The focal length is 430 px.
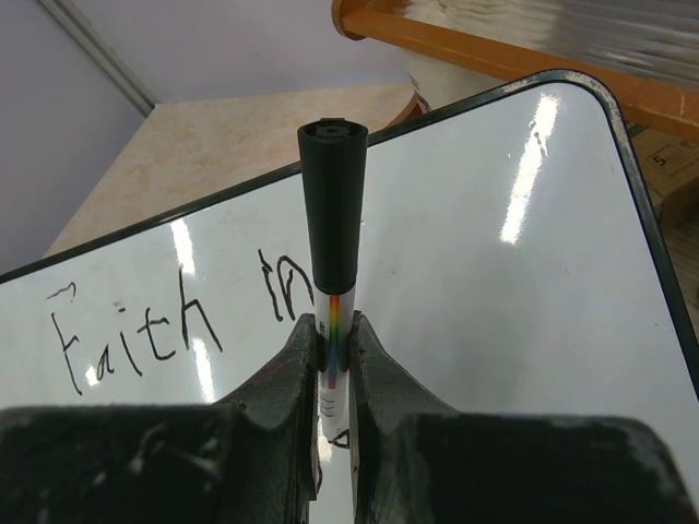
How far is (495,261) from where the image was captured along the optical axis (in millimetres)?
186

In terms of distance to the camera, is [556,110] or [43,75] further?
[43,75]

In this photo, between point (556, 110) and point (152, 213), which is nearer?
point (556, 110)

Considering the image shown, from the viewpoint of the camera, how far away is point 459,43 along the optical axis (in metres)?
0.26

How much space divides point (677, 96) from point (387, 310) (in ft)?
0.51

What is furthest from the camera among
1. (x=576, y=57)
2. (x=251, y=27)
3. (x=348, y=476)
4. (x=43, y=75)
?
(x=43, y=75)

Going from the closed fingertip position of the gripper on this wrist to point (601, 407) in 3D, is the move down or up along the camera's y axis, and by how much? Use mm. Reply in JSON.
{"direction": "down", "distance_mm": 39}

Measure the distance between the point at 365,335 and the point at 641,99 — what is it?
171 millimetres

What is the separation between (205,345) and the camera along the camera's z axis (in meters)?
0.23

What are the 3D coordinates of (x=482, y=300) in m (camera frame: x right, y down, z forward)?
(0.058, 0.015, 0.187)

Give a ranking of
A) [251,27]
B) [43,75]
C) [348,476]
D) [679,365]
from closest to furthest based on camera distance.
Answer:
[679,365]
[348,476]
[251,27]
[43,75]

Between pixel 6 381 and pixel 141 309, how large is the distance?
11.7 cm

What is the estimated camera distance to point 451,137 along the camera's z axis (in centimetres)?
19.0

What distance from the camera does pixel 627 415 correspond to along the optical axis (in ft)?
0.57

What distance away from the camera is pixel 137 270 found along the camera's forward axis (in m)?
0.24

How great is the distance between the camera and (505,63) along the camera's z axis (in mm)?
239

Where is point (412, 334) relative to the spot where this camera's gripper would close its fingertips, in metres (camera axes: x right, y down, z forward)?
(0.032, 0.011, 0.047)

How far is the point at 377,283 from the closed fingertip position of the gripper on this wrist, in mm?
55

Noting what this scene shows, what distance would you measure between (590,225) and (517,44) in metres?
0.16

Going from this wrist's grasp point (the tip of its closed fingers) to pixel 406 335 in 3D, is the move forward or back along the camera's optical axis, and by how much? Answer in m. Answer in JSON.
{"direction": "forward", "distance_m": 0.047}

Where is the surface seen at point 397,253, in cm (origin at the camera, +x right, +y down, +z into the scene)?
(2.2, -0.5, 19.8)

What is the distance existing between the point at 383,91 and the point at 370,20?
0.713 feet

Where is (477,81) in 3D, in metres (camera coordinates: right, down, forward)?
(0.084, -0.120, 0.277)

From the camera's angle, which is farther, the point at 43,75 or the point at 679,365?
the point at 43,75

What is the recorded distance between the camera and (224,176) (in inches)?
21.98

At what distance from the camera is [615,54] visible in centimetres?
26.4
